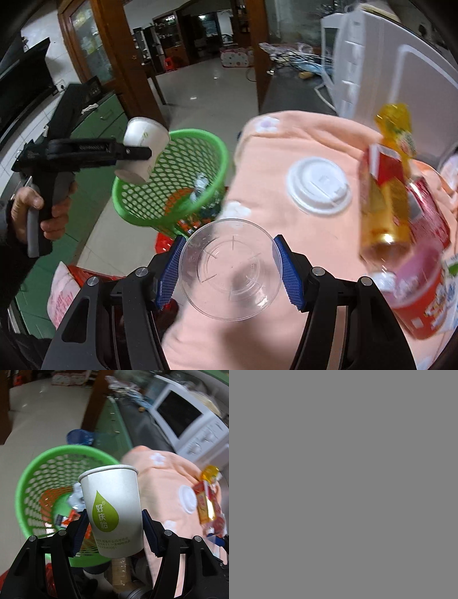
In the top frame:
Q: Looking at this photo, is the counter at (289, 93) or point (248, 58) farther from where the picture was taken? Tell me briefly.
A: Point (248, 58) is deeper.
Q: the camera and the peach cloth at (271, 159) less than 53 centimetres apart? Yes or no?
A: Yes.
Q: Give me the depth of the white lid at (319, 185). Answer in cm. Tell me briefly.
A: I'd estimate 19.8 centimetres.
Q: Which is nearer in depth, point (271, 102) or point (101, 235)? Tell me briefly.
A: Point (271, 102), I think.
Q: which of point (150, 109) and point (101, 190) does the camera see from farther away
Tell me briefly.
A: Point (150, 109), by depth.
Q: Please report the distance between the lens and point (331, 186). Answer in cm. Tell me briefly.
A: Approximately 19.3 centimetres.
